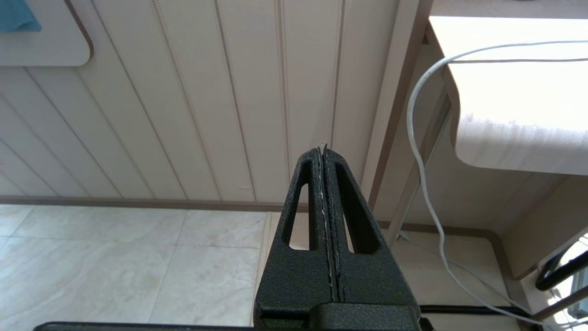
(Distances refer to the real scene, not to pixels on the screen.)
For the log: distance between point (88, 191) and point (233, 279)?
Answer:
56.2 cm
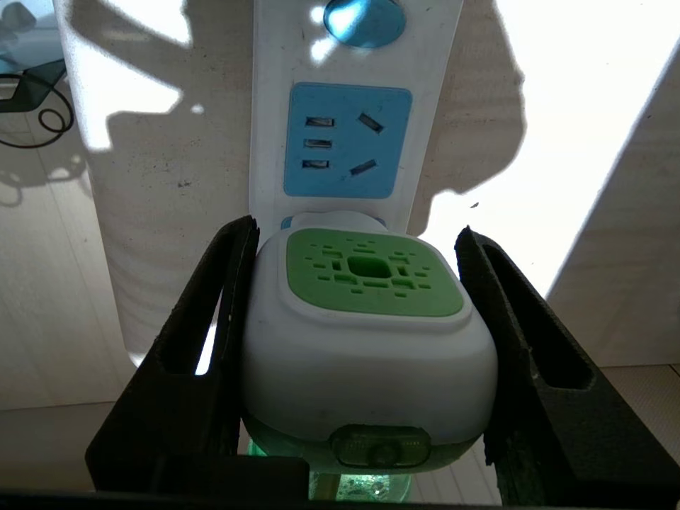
For the log: distance between point (13, 48) and point (161, 307)?
Answer:
63.7 cm
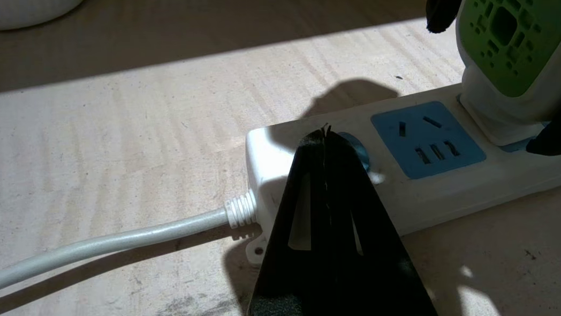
For the log: distance between point (129, 15) and point (54, 269)?
Answer:
16.2 cm
